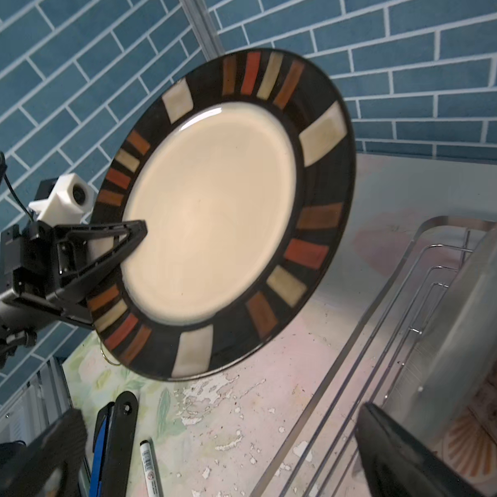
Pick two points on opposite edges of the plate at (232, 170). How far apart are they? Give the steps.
Real size ~ 21.0 cm
Edge pixels: (145, 376), (293, 54)
Apparent size = sqrt((293 - 145)**2 + (376 - 54)**2) = 354 px
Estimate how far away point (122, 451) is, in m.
0.41
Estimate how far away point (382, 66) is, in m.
0.44
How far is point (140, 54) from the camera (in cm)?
57.8
